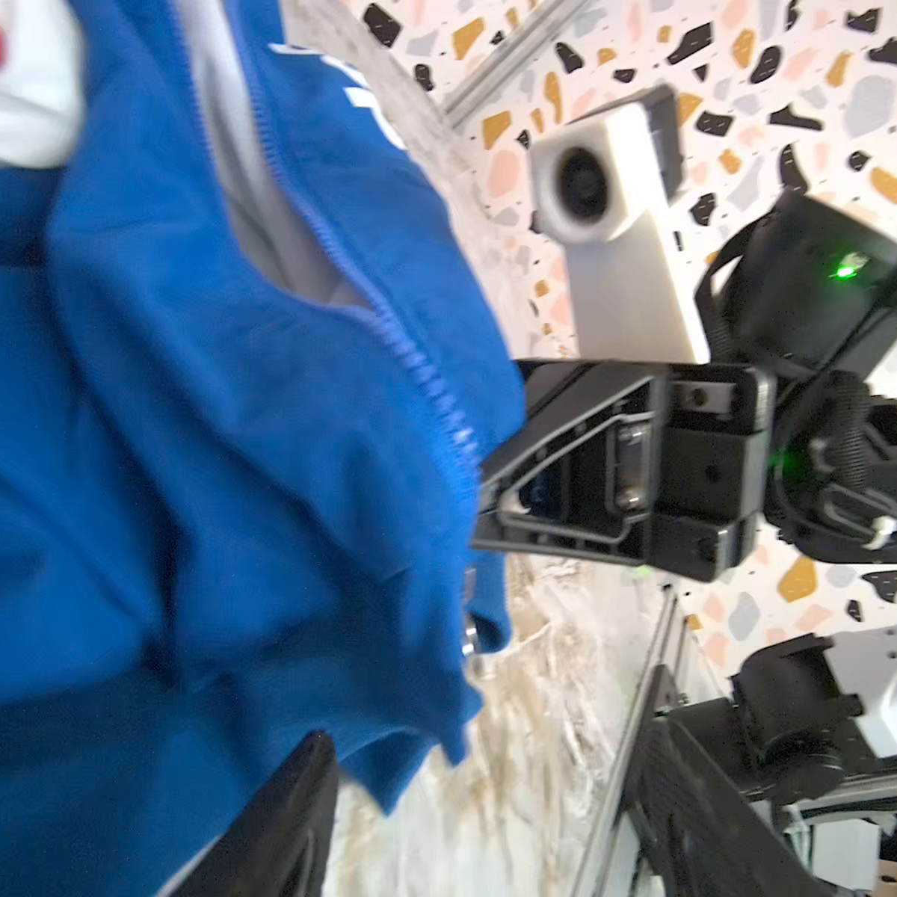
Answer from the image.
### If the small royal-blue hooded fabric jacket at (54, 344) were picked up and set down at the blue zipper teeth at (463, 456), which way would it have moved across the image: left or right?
Right

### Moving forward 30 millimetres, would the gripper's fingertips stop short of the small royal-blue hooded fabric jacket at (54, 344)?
Yes

